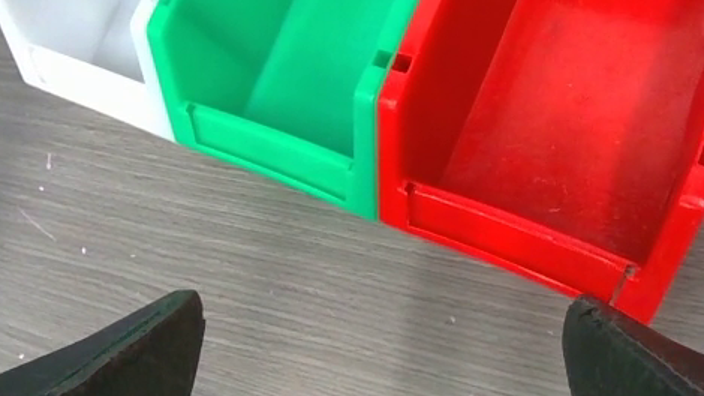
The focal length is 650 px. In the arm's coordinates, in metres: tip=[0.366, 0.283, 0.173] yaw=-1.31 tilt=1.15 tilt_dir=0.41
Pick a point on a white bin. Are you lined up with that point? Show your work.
White bin: at (60, 0)
Where the gripper would land, going straight down: (498, 352)
Offset right in the image: about -0.233 m
Offset up in the image: about 0.201 m
Image right, in the arm's axes = (cos(yaw), sin(yaw)) = (cos(-1.31), sin(-1.31)) = (0.258, -0.966)
Image up, in the arm's axes = (-sin(yaw), cos(yaw)) = (0.966, 0.258)
Move = offset right * image right + offset up * image up = -0.233 * (0.258, -0.966) + 0.201 * (0.966, 0.258) = (0.134, 0.277) m
Goal = tip + move = (0.366, 0.283) + (0.134, 0.277) = (0.500, 0.560) m
Distance to move = sqrt(0.134^2 + 0.277^2) = 0.308 m
Lined up (within 0.02 m)? 0.308 >= 0.02, so no
